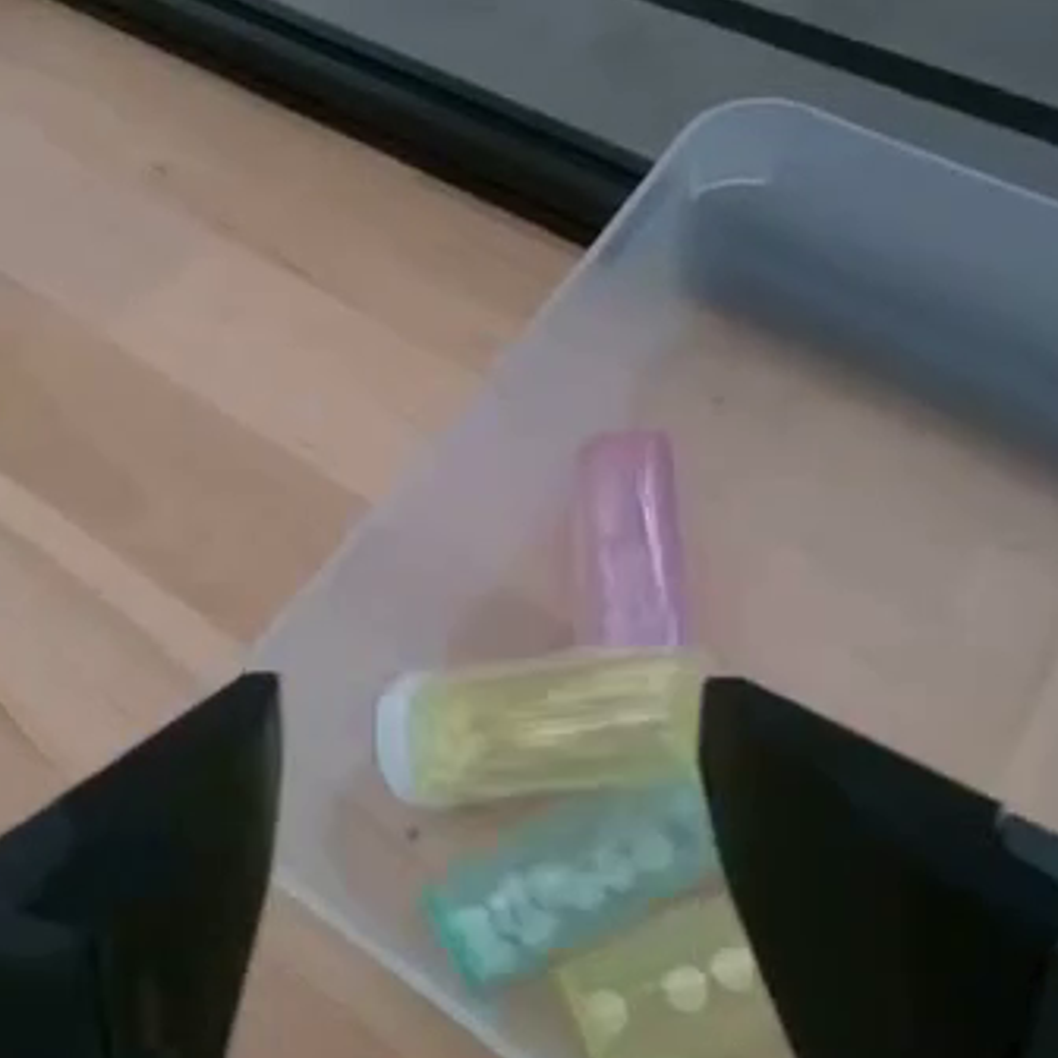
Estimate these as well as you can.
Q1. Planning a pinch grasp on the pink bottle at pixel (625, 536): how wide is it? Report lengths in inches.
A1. 1.0 inches

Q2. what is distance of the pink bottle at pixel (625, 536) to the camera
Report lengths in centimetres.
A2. 23.9 centimetres

